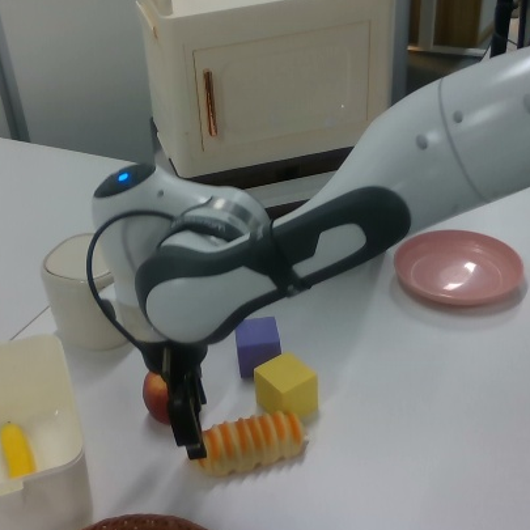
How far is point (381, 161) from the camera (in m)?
0.633
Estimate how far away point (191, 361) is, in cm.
87.3
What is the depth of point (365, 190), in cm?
62.7
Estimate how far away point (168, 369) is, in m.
0.871
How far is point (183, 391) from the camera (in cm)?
88.5
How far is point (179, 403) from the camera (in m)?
0.858
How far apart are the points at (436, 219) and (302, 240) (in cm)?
11.0
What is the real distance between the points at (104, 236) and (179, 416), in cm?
22.0
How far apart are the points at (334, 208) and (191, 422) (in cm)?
34.4
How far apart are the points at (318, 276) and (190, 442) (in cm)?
31.0
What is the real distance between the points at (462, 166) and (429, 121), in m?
0.044
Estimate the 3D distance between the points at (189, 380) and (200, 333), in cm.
21.0
